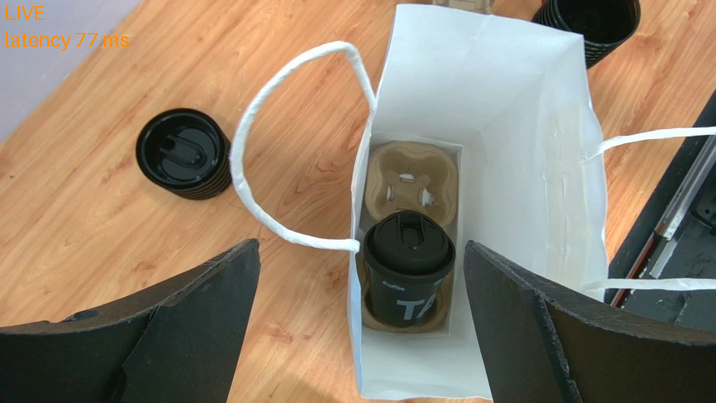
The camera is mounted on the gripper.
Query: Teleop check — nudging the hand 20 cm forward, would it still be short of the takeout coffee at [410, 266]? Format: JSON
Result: {"answer": false}
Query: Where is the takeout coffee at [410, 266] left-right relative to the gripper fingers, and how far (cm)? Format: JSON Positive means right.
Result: {"right_cm": 4}
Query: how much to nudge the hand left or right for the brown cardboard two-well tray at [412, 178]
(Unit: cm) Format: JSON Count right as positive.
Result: {"right_cm": 6}
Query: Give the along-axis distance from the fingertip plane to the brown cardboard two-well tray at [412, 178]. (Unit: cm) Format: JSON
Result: {"answer_cm": 24}
